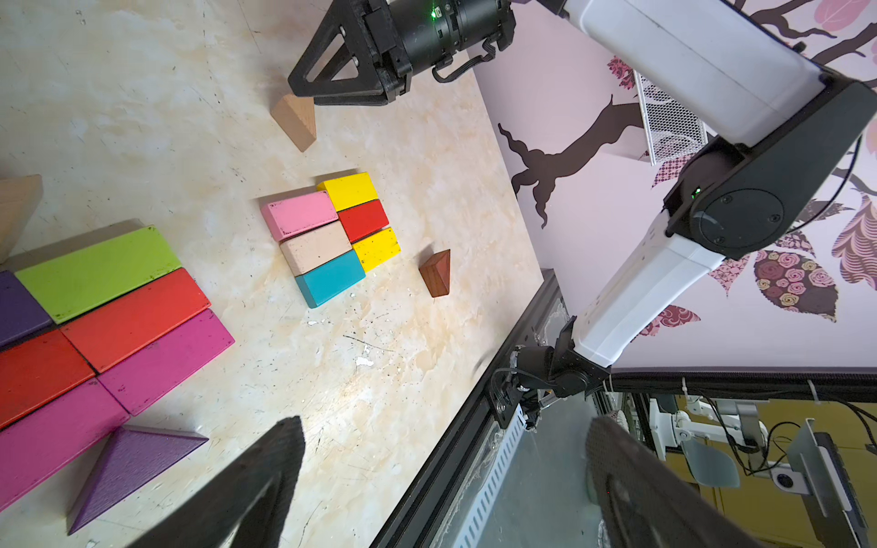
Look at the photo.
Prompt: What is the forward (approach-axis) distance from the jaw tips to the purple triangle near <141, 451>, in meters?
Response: Around 0.040 meters

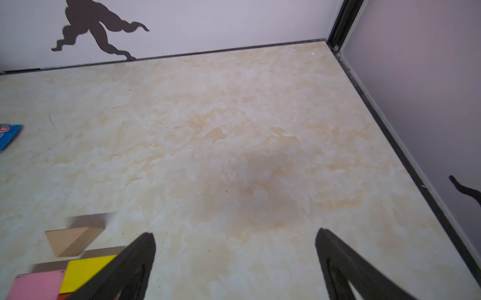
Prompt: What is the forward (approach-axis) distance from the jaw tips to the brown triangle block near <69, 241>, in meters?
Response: Around 0.073 meters

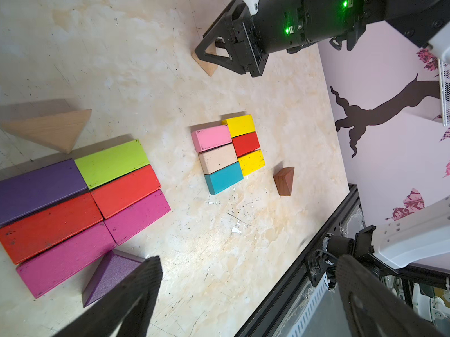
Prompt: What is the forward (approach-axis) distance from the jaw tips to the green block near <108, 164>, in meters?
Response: Around 0.108 meters

